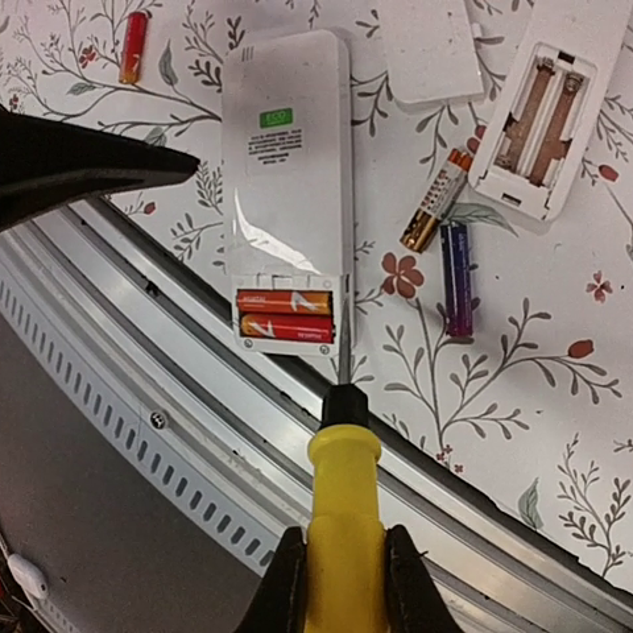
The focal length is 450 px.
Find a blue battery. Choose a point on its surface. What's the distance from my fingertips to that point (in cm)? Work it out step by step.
Where the fingertips would meet: pixel (347, 544), depth ≈ 9.3 cm
Blue battery: pixel (456, 277), depth ≈ 16.6 cm
Ahead = object depth − fingertip depth = 16.6 − 9.3 = 7.3 cm
Right of the fingertips ≈ 4.2 cm
Down from the fingertips ≈ -6.6 cm
Straight-line distance = √(ahead² + right² + down²) = √(7.3² + 4.2² + (-6.6)²) = 10.7 cm
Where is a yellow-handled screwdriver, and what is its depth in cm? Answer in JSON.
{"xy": [343, 508], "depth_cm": 8.9}
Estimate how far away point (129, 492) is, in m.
0.26
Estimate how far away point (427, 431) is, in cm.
19.0
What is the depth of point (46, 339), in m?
0.27
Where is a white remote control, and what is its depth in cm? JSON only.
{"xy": [282, 158], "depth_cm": 17.2}
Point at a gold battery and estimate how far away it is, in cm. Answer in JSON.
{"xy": [434, 201], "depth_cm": 16.2}
